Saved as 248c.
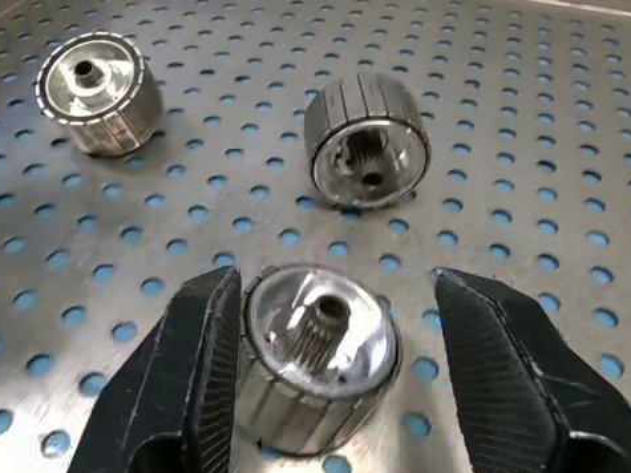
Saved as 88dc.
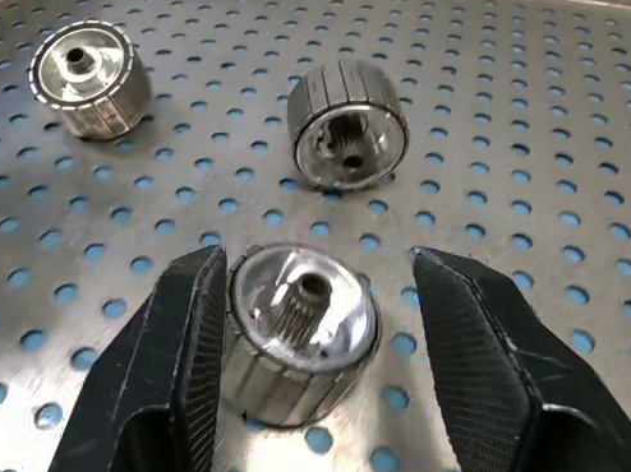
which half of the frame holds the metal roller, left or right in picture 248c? left
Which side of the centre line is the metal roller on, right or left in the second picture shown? left
